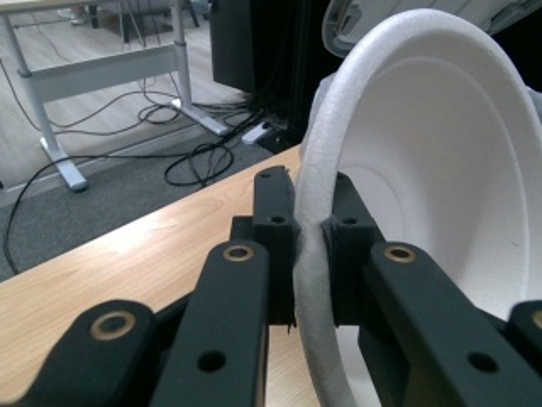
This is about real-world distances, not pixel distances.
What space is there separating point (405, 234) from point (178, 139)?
190.0 centimetres

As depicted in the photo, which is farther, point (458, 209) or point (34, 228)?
point (34, 228)

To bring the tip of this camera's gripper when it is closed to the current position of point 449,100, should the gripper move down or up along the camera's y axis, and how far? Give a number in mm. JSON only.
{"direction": "up", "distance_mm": 43}

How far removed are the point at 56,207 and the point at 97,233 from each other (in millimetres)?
255

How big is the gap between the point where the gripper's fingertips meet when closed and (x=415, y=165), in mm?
111

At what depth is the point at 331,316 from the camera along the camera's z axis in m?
0.085

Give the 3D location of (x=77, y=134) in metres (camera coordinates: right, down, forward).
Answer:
(-1.037, -0.367, 1.967)

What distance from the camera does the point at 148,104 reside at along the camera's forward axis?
2.291m

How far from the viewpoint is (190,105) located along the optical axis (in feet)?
7.219

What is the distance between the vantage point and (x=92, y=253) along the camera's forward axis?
18.76 inches

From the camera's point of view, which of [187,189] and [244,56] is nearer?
[187,189]

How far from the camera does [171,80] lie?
8.153ft

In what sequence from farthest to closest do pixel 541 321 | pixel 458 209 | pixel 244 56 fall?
pixel 244 56 → pixel 458 209 → pixel 541 321

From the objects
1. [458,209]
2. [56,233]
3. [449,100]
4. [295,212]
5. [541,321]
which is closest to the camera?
[541,321]

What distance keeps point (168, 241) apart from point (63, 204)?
126.5 cm

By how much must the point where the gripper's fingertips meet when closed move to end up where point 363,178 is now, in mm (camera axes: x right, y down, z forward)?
(40, -8, 76)

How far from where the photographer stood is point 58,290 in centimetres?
42.9

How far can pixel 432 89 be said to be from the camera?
0.543 feet

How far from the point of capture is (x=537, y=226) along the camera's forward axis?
0.179 meters

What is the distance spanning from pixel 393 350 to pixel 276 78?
6.777 feet

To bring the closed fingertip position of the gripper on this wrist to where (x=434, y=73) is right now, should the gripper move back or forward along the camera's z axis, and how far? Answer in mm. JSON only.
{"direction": "forward", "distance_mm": 52}

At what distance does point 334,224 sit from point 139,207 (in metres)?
1.557

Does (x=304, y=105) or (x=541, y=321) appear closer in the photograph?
(x=541, y=321)

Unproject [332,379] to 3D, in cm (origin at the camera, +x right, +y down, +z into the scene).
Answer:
(1.4, 4.1, 8.5)

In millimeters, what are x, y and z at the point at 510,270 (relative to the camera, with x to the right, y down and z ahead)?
(120, 34, 182)

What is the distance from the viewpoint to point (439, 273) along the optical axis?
68mm

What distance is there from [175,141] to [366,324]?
199.3cm
